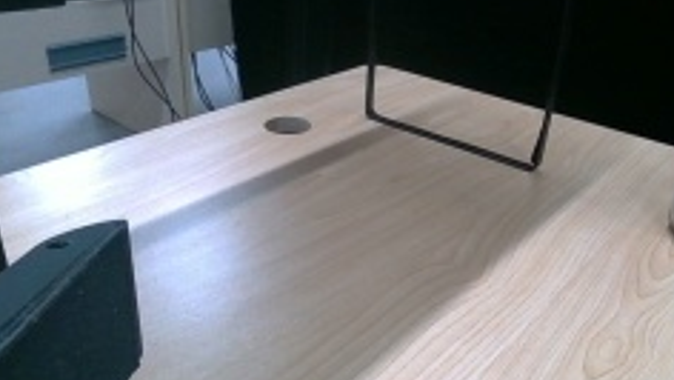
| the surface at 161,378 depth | 399 mm |
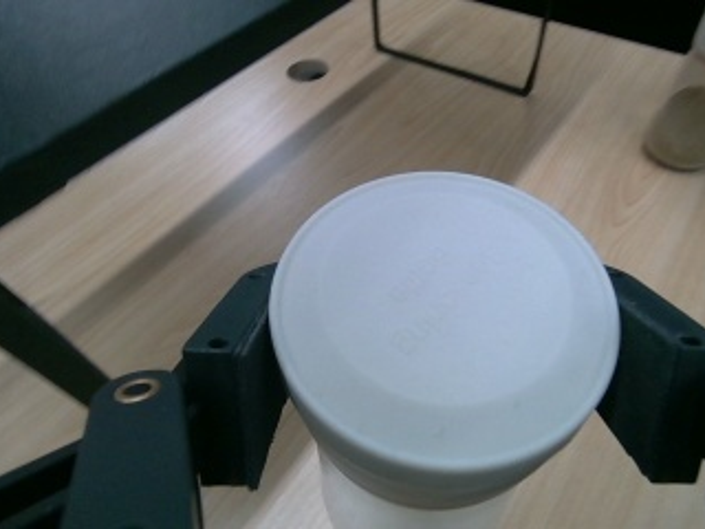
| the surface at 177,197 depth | 598 mm |
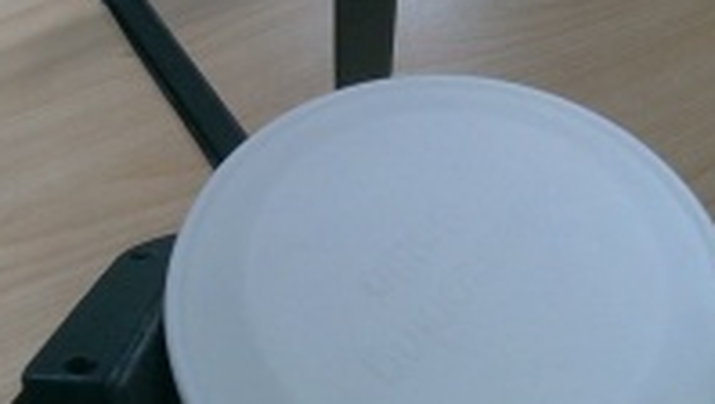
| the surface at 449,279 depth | 84 mm |
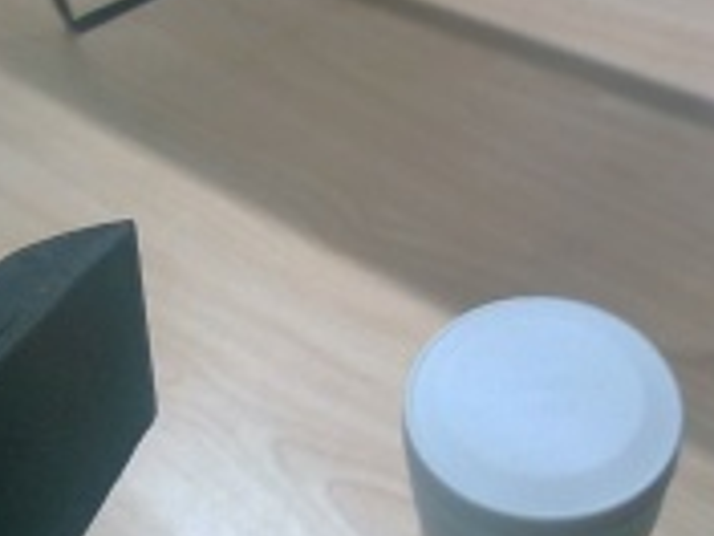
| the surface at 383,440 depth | 415 mm |
